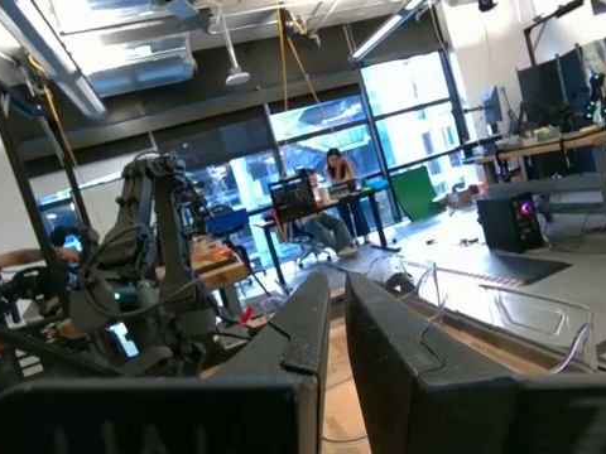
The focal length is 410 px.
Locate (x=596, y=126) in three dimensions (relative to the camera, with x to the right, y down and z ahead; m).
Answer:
(1.885, -0.644, 2.628)

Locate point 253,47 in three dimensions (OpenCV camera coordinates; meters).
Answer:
(-0.533, -1.924, 4.410)

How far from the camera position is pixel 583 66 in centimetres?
321.7

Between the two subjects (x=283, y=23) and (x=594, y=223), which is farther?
(x=283, y=23)

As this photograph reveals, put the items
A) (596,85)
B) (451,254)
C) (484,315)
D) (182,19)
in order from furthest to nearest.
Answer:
(451,254) > (182,19) > (596,85) > (484,315)

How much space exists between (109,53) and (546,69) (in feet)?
12.082

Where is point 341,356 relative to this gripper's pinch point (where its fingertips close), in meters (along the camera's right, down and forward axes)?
(0.045, 0.167, 0.483)

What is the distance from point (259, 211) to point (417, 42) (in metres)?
2.689

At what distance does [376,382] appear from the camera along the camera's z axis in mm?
76

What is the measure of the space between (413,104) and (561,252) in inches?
94.77

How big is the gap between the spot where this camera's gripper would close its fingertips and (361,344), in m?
0.026

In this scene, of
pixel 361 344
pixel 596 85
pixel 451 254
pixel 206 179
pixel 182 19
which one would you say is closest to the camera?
pixel 361 344

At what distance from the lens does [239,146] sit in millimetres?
4423

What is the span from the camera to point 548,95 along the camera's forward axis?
3440 millimetres

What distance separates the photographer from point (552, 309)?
0.419 metres

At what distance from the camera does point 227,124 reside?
14.408 feet

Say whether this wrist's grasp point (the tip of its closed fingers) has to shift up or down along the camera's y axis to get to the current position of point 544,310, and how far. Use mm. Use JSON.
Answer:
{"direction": "down", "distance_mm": 68}

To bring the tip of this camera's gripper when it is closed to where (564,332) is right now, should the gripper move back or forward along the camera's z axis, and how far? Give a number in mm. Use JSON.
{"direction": "forward", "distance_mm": 285}

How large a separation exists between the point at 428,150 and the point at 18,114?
4011mm

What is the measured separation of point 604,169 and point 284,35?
323.6 cm

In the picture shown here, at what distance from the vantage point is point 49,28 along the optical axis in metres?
2.643

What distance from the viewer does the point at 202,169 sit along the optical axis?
4341mm

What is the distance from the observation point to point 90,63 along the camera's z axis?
3428 mm

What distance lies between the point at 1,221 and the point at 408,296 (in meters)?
3.807

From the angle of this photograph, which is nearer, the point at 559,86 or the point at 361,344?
the point at 361,344

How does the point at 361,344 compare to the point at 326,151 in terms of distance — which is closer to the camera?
the point at 361,344

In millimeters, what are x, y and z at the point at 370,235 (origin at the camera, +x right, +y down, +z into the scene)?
(752, 92, 4617)
